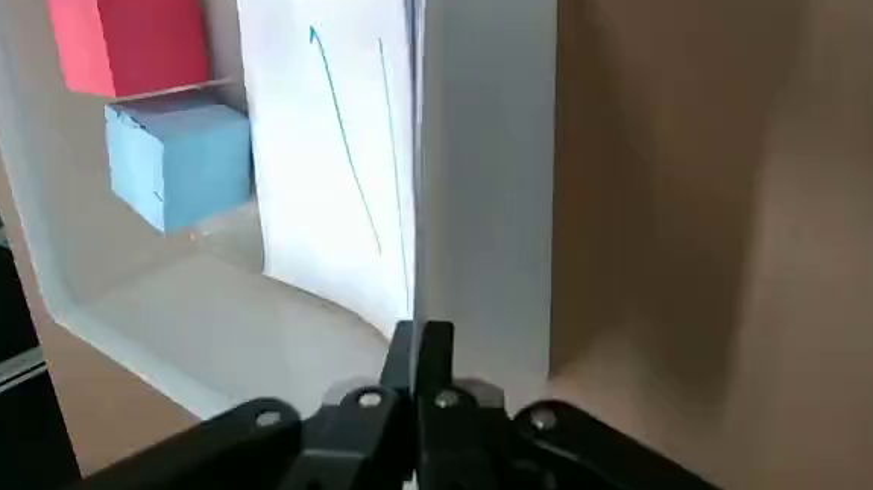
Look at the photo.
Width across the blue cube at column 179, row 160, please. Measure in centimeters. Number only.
8.5
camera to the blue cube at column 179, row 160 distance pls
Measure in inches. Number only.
13.0
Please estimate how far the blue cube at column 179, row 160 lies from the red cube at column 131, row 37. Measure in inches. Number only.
2.9
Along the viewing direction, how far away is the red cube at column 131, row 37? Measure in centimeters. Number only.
33.1
